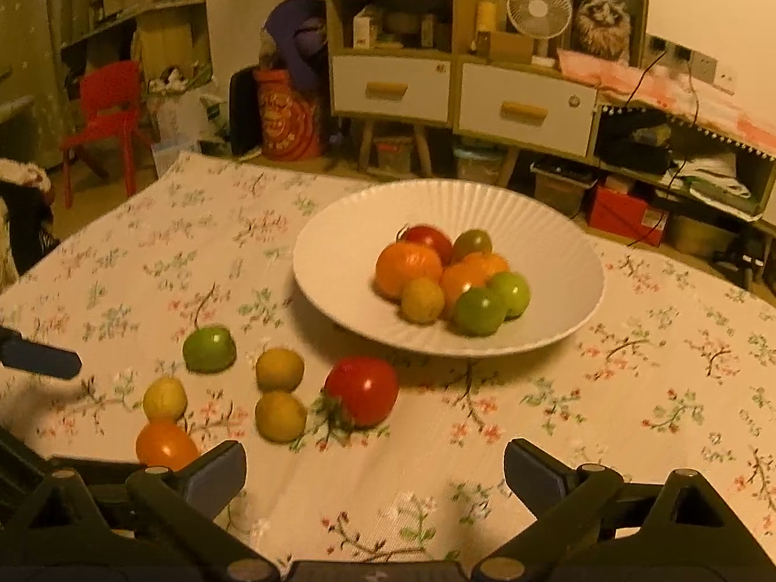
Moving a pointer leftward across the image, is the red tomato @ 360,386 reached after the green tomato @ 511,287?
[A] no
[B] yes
[B] yes
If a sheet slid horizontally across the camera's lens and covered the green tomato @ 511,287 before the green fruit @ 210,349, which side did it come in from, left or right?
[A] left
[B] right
[B] right
